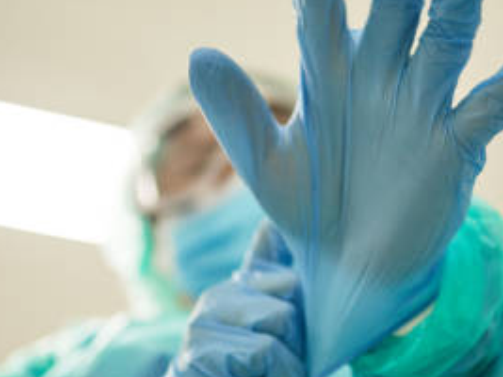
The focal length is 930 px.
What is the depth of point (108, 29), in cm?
89.8
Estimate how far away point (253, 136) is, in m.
0.470
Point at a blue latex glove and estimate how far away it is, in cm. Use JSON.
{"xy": [372, 123], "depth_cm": 46.8}
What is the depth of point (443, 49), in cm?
44.8
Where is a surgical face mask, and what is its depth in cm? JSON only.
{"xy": [206, 242], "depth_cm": 72.5}
